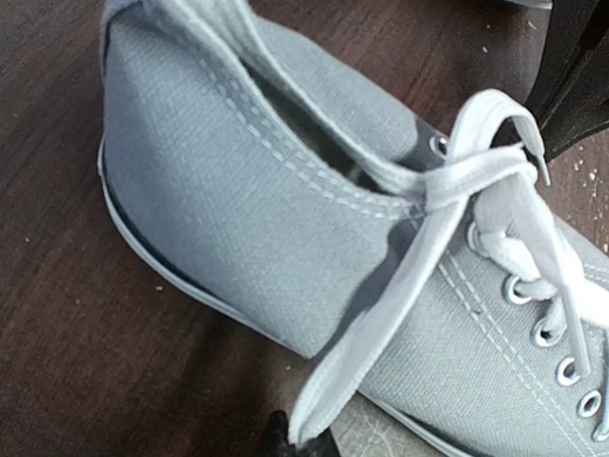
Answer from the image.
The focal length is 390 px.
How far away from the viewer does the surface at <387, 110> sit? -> Its depth is about 8.7 cm.
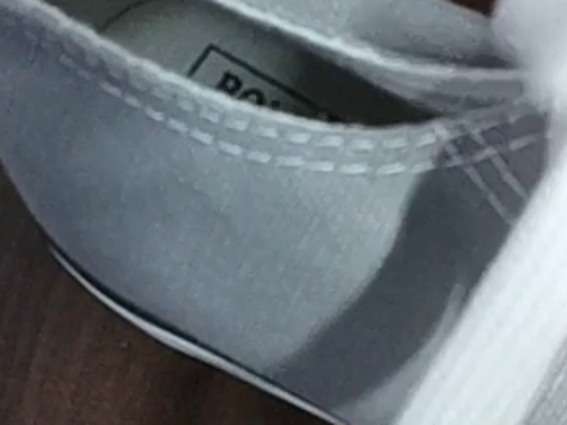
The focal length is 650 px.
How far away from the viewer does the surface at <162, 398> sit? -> Its depth is about 12.3 cm.
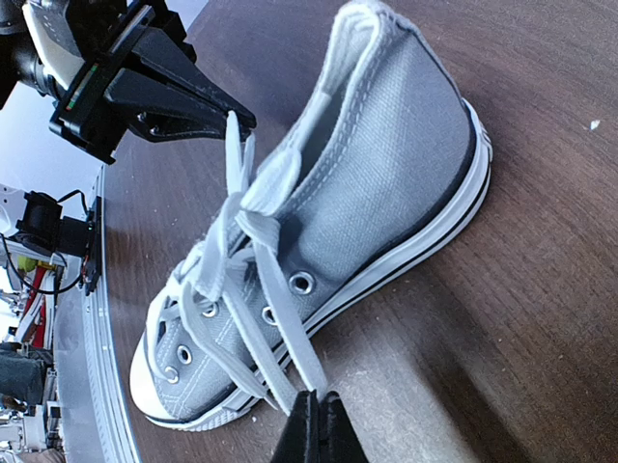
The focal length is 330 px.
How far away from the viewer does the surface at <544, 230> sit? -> Its depth is about 9.6 cm.
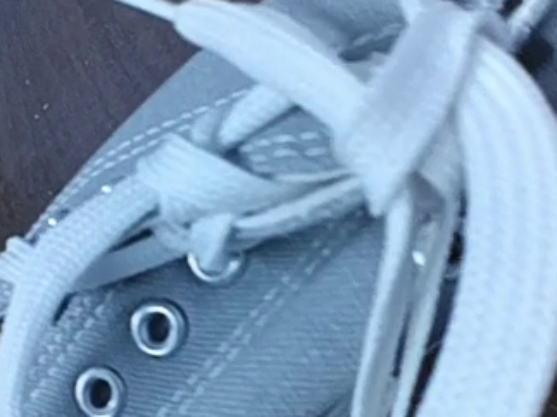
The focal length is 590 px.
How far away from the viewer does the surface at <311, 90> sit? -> Its depth is about 6.1 cm.
